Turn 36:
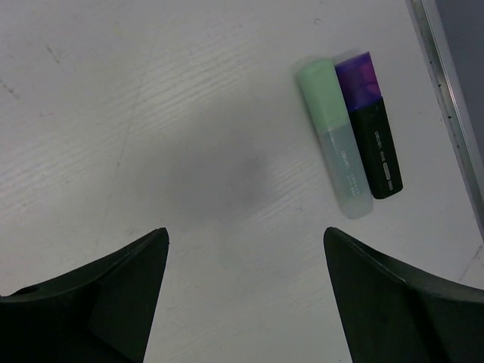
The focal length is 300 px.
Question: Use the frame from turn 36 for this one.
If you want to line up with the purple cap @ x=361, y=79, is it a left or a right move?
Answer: right

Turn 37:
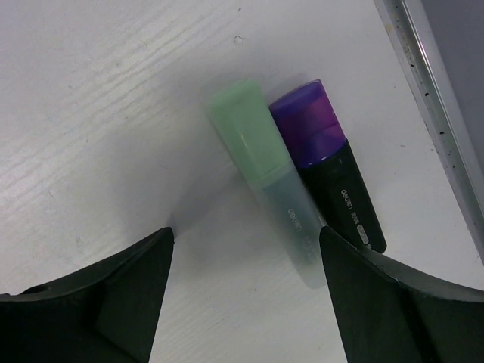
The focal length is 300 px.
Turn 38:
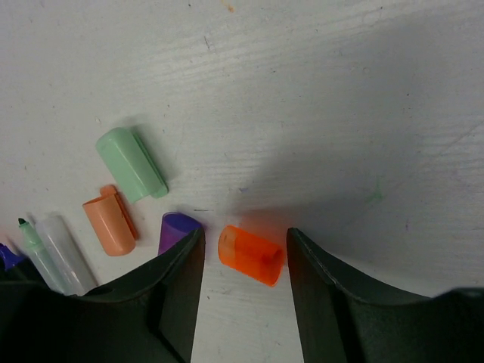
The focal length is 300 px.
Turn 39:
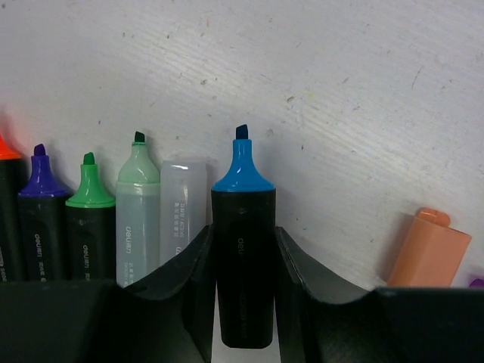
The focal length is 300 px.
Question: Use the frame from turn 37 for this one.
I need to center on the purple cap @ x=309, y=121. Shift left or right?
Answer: right

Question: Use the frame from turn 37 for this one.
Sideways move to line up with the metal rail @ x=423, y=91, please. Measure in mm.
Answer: right by 100 mm

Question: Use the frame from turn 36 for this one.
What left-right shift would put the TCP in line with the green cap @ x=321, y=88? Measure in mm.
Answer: right by 49 mm

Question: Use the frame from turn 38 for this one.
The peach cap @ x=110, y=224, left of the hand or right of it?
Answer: left

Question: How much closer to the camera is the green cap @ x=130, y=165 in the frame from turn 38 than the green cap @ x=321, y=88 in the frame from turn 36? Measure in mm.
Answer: 37 mm

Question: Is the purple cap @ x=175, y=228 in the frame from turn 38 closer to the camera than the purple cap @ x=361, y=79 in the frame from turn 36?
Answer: yes

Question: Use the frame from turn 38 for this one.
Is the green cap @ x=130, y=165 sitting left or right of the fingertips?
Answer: left

